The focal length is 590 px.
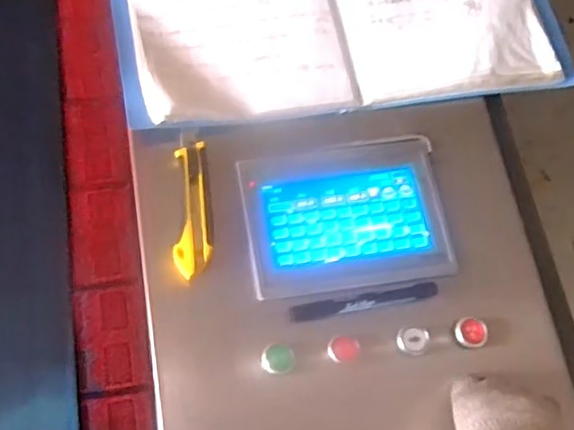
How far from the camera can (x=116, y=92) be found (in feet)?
1.998

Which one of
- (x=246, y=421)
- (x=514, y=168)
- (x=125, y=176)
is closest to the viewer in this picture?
(x=246, y=421)

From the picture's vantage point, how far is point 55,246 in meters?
0.547

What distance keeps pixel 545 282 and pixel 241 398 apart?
0.318 m

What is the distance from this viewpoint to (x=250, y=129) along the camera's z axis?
614 mm

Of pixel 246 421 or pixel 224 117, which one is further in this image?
pixel 224 117

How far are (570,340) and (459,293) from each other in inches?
4.81

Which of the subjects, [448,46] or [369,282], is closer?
[369,282]

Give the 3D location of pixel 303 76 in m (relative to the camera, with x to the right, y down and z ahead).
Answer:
(0.015, -0.145, 0.634)

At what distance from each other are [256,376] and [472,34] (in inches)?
17.27

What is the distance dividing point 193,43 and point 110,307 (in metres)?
0.296

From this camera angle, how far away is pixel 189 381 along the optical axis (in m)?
0.525

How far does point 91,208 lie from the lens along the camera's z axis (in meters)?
0.564

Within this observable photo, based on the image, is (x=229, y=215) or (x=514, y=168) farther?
(x=514, y=168)

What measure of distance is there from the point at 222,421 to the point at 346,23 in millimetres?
436

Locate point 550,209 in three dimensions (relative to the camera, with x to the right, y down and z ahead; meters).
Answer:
(0.596, -0.009, 1.444)

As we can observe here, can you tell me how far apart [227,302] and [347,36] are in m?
0.319

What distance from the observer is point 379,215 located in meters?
0.596

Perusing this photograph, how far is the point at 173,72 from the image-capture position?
0.609 metres

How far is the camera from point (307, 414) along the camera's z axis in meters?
0.534

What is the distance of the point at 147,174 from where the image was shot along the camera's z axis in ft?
1.912

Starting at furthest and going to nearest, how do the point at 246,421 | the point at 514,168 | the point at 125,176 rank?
the point at 514,168
the point at 125,176
the point at 246,421

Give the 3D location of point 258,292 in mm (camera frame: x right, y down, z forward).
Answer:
(-29, 74, 554)
